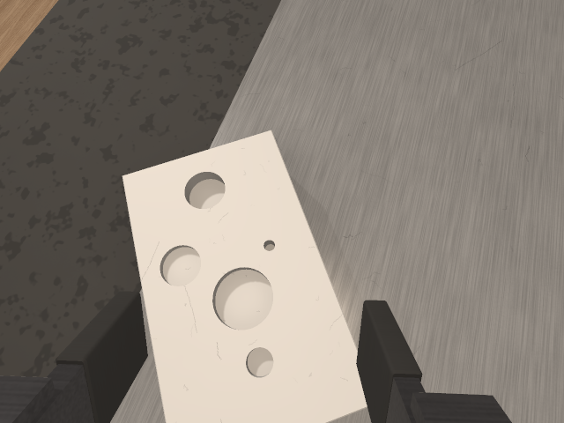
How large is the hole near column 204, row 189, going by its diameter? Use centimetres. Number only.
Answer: 2.1
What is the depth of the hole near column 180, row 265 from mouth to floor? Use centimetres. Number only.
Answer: 0.4
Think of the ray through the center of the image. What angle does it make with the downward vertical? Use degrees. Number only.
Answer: 21
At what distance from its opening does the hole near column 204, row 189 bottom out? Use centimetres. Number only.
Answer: 0.8
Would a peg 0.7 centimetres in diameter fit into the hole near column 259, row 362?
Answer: yes
